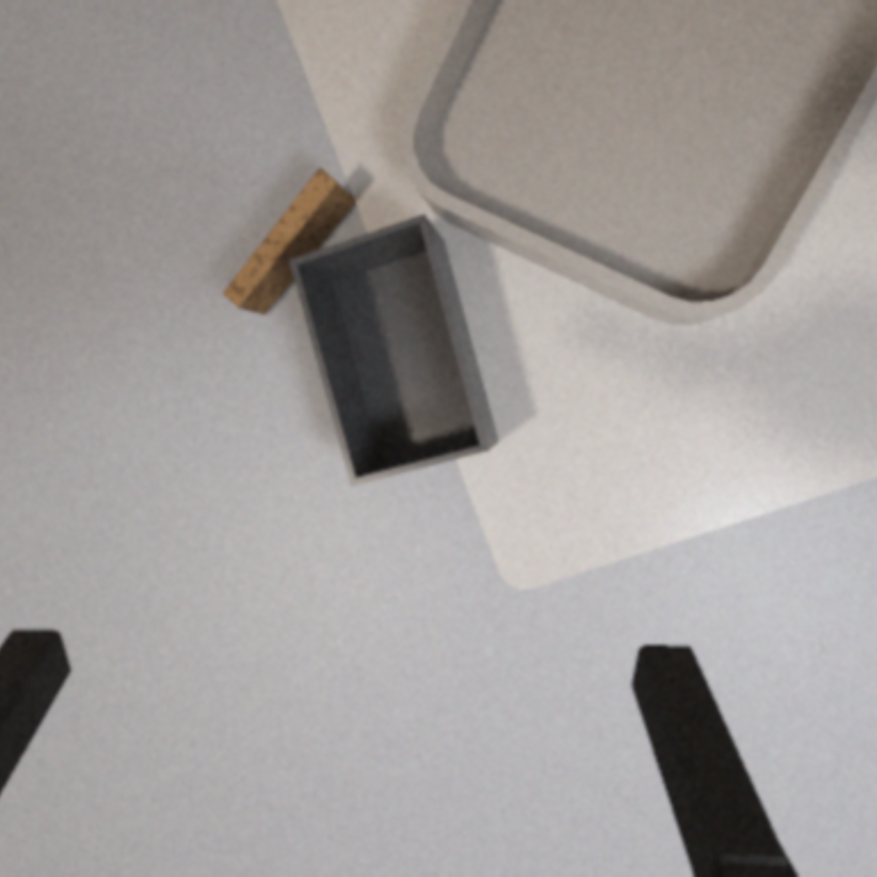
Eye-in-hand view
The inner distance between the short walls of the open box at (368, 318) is 9 cm.
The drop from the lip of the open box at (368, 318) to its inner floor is 5 cm.
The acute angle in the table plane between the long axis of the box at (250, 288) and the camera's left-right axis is 48°.
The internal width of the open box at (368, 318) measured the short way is 5 cm.
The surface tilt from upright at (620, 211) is 90°.
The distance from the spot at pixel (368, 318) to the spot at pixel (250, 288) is 6 cm.
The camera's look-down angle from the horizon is 80°.
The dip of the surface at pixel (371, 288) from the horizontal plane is 0°.
